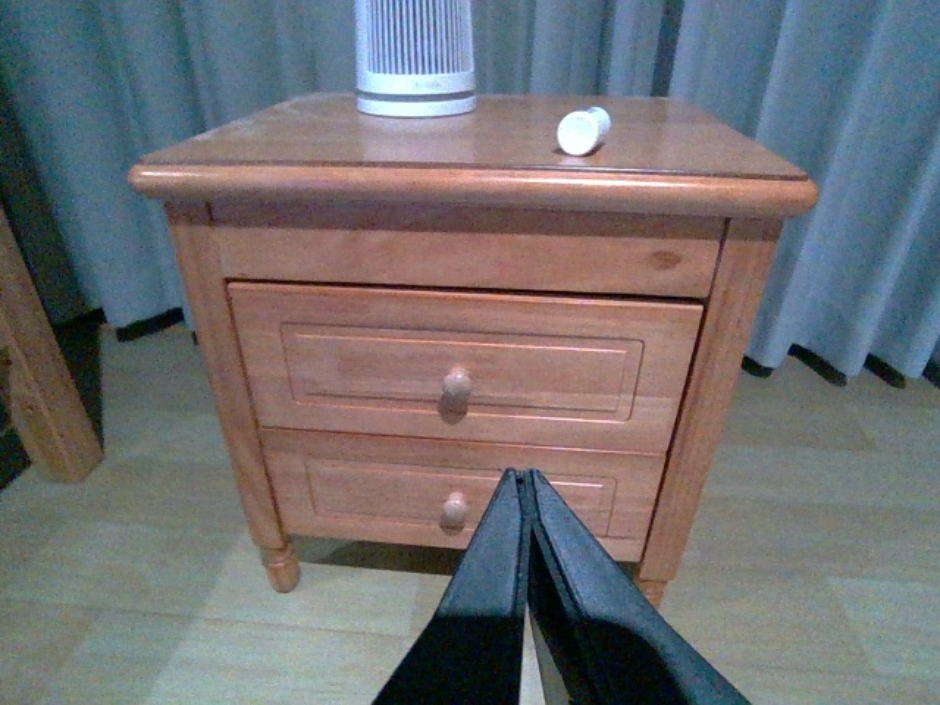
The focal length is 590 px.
The distance between the camera and the small white medicine bottle comes out to 43 cm.
To fit around the small white medicine bottle, the fingers should spread 3 cm.
